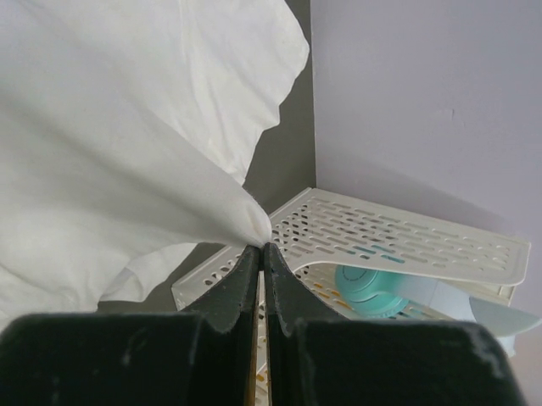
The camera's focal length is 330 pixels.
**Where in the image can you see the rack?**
column 398, row 237

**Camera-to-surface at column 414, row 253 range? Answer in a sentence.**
That's 351 millimetres.

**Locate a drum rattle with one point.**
I can't spot any drum rattle.

